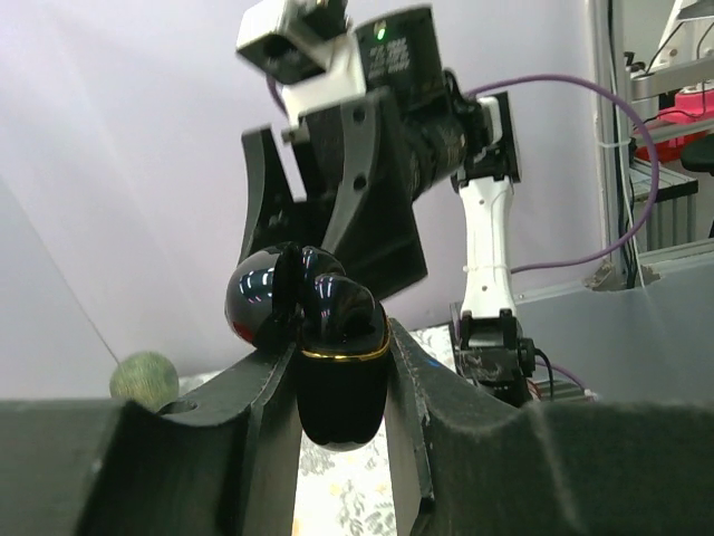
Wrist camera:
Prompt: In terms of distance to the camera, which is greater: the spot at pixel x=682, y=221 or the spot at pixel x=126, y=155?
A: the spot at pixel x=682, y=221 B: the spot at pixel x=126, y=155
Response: A

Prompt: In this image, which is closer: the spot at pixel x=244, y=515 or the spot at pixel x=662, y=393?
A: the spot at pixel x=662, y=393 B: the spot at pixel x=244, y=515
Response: B

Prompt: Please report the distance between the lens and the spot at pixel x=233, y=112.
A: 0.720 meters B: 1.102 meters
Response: A

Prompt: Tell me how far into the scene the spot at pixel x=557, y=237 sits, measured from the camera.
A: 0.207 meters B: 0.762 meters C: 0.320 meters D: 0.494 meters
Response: B

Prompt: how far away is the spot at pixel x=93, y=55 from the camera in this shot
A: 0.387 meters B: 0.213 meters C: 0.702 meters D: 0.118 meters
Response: C

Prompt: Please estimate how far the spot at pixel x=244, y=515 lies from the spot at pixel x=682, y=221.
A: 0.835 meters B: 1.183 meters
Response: B

